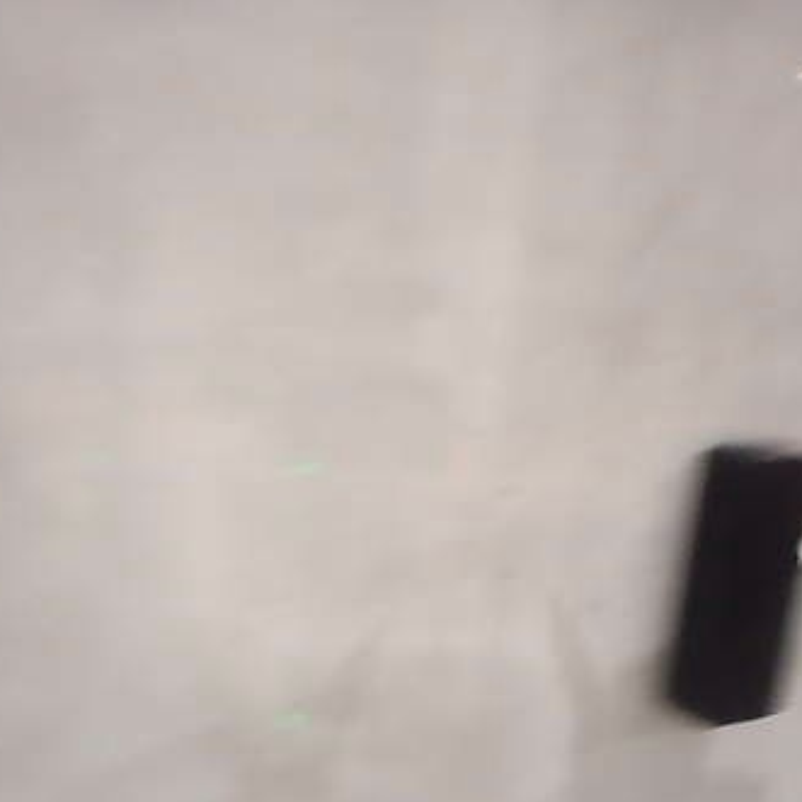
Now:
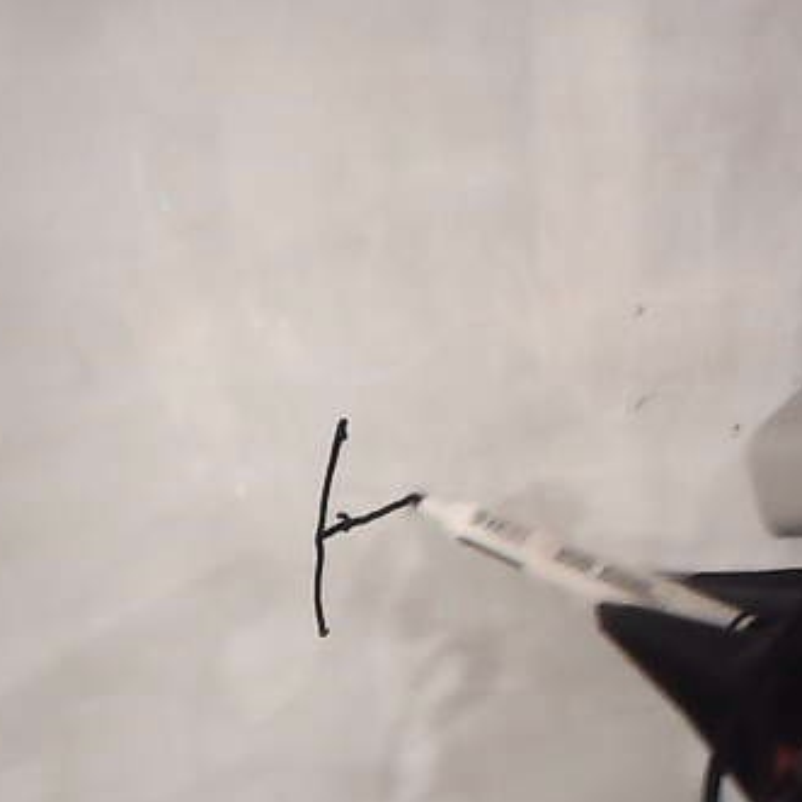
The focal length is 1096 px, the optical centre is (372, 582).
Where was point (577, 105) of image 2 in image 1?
[469, 304]
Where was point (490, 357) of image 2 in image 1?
[367, 523]
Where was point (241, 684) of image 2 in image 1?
out of view
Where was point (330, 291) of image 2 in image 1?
[219, 448]
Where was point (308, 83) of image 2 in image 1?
[220, 255]
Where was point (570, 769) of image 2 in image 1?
out of view
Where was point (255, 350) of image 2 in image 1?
[138, 496]
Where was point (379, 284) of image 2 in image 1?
[267, 446]
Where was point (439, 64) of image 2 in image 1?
[346, 253]
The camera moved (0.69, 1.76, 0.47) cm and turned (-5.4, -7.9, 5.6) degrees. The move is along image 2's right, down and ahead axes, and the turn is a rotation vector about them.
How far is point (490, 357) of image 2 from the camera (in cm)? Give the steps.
Same point in image 1: (367, 523)
Lens distortion: small
Corrected for the turn = (367, 523) rotated by (5.4, 7.9, -5.6) degrees = (509, 411)
Parallax in y = 411 - 357 = 54 px
Pixels from centre = 411 - 582 = -171 px
Depth = (focal length · move down - pixels from centre · move ahead) / parallax = (1096 · 1.76 - (-171) · 0.47) / 54 = (1928.96 - (-80.37)) / 54 = 2009.33 / 54 = 37.2 cm
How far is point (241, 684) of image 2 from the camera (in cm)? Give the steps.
Same point in image 1: out of view, so can't triangulate
Depth ≈ 38.4 cm
